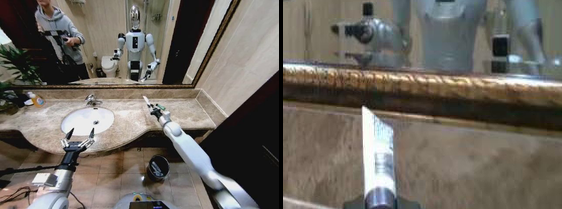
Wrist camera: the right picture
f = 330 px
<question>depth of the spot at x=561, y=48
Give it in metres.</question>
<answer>2.208 metres</answer>
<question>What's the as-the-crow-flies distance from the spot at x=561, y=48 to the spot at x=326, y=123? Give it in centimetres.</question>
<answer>198.4 centimetres</answer>
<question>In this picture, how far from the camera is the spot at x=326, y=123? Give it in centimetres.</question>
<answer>51.2 centimetres</answer>
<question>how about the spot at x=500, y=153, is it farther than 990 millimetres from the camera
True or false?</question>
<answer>false</answer>
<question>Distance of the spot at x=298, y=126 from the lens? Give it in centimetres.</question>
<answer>52.3 centimetres</answer>
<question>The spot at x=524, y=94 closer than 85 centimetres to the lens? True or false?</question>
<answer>true</answer>
